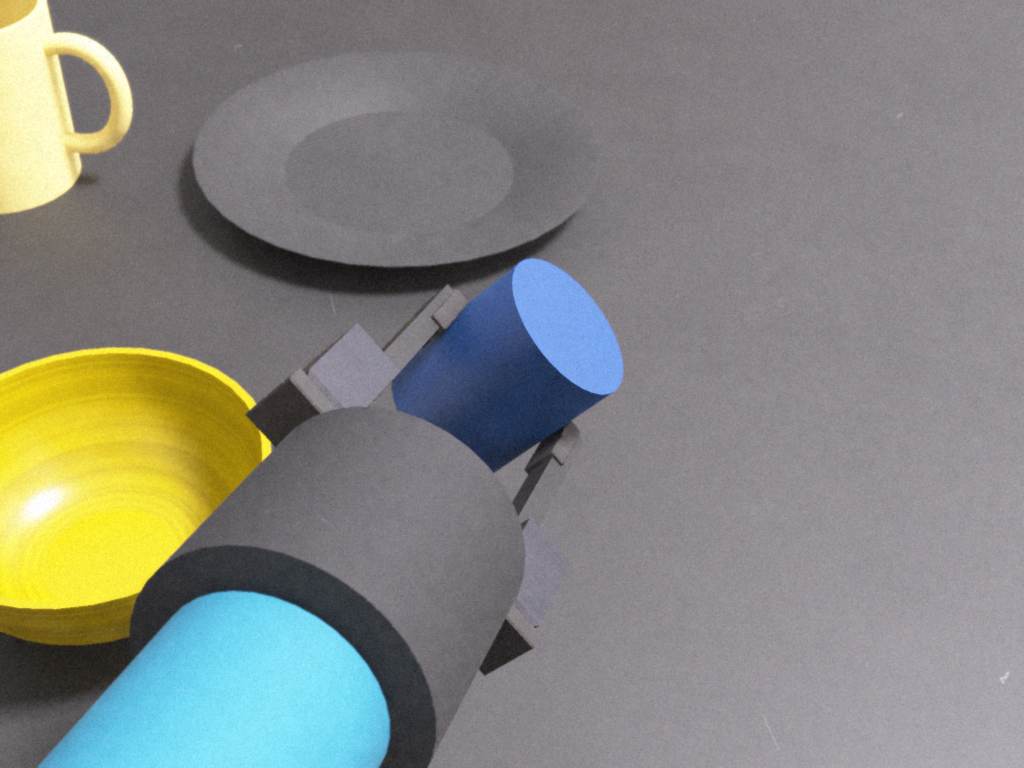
**How much distance separates the camera from the mug located at (43, 109) (centimetres)?**
62.1 centimetres.

**Which sits further from the lens, the cylinder located at (514, 364) or the bowl located at (108, 481)?**
The bowl.

**What distance is the surface at (600, 458) from the camera at (centimetres)?**
52.6 centimetres.

**Give the 3D distance separating the bowl located at (108, 481) and the mug located at (43, 109). In centimetres, please.**
22.6 centimetres.

**Quick check: how far is the surface at (338, 374) from the cylinder located at (514, 364) (centimetres)?**
6.6 centimetres.

**What's the range from the camera to the plate located at (397, 158) (centimetres)?**
68.5 centimetres.

